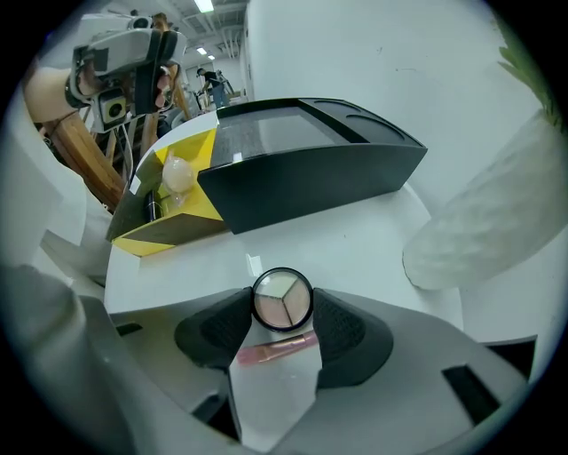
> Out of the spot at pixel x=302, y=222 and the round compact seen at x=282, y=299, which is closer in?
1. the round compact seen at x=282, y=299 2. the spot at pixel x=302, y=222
1.
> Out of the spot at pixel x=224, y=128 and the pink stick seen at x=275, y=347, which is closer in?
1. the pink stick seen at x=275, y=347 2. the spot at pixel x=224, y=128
1.
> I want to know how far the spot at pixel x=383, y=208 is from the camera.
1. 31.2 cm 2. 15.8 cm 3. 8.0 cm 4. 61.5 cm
2.
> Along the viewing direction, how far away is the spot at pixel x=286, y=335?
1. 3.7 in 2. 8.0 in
1.
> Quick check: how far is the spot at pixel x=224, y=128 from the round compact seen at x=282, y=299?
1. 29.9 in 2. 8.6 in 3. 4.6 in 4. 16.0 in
2.
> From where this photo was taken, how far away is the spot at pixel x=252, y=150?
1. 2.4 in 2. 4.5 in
2.
